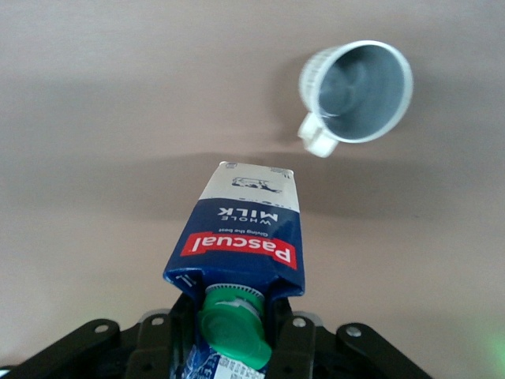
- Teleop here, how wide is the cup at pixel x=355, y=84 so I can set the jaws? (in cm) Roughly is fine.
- 9 centimetres.
